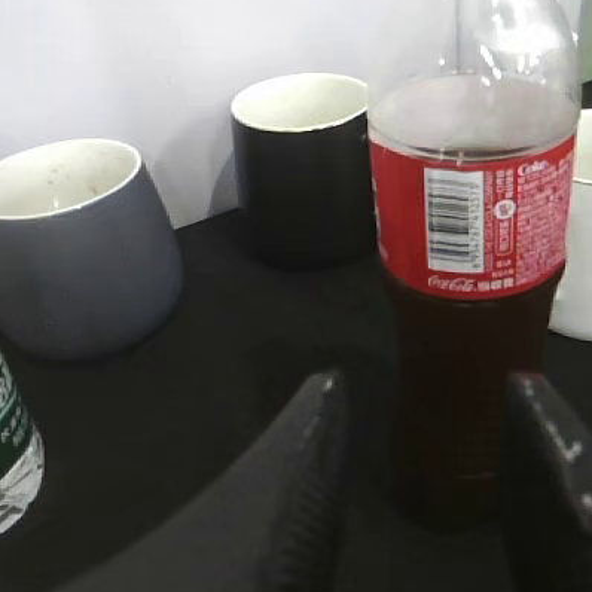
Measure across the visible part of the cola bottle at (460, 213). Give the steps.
Real size ≈ 5.4 cm
Opposite edges: (378, 213), (567, 213)
Size in pixels = 567 - 378 = 189 px
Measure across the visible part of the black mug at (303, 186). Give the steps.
Real size ≈ 11.6 cm
Opposite edges: (297, 75), (309, 267)
Size in pixels = sqrt((309 - 297)^2 + (267 - 75)^2) = 192 px
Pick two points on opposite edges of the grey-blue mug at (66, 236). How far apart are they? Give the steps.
Real size ≈ 11.0 cm
Opposite edges: (17, 153), (129, 344)
Size in pixels = sqrt((129 - 17)^2 + (344 - 153)^2) = 221 px
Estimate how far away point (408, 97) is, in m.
0.189
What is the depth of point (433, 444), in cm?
25.1
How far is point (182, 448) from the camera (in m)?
0.304
